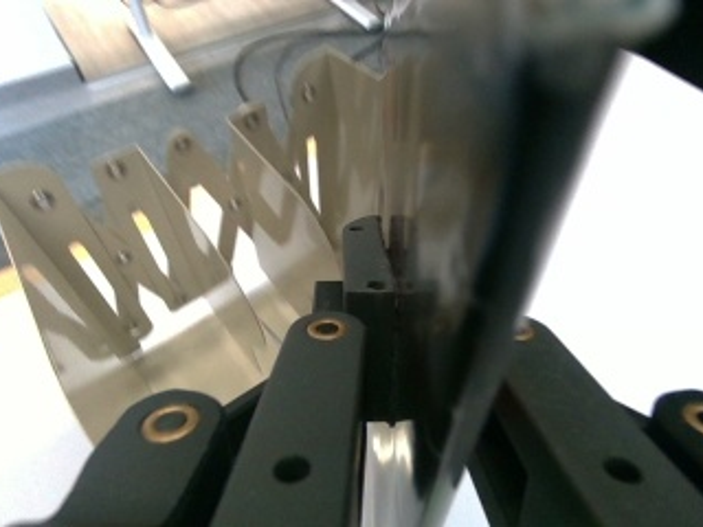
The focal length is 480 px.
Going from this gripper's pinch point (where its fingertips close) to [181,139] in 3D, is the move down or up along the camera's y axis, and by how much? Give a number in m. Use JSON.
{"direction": "up", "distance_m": 0.065}

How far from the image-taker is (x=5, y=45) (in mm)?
1374

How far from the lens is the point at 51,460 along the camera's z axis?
29.7cm

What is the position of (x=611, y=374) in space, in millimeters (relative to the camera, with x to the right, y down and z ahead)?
(183, 78, 329)

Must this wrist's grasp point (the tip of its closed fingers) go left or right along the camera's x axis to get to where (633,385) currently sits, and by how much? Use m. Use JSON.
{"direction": "right", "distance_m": 0.184}

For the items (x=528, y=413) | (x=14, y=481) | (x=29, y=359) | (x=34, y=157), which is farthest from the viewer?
(x=34, y=157)

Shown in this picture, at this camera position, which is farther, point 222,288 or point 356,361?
point 222,288

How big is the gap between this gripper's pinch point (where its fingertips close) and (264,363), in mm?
240

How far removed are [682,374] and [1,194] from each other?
418mm

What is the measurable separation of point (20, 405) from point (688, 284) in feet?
1.634

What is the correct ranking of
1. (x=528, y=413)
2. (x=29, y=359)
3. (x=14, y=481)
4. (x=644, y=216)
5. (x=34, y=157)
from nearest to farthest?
(x=528, y=413)
(x=14, y=481)
(x=29, y=359)
(x=644, y=216)
(x=34, y=157)

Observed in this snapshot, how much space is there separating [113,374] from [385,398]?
0.289 meters

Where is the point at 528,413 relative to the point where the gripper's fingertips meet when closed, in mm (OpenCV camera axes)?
(10, 17, -51)

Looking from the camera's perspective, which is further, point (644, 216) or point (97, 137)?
point (97, 137)

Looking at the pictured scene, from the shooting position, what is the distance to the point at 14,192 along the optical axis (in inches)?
8.24

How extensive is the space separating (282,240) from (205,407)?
27.4 centimetres

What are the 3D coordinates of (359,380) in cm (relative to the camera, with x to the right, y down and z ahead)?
(0.1, 1.6, 6.7)

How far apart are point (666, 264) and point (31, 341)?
0.494 meters

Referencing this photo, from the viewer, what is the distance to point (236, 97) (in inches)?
61.17

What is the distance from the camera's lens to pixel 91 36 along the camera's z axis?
1.738 m

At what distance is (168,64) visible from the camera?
5.226 feet

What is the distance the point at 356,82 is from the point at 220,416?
0.234 m

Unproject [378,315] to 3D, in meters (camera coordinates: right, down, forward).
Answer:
(0.005, 0.010, 0.089)

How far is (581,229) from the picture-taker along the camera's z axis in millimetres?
406

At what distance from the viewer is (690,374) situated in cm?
33.0

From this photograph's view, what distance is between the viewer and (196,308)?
0.347m

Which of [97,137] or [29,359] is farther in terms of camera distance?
[97,137]
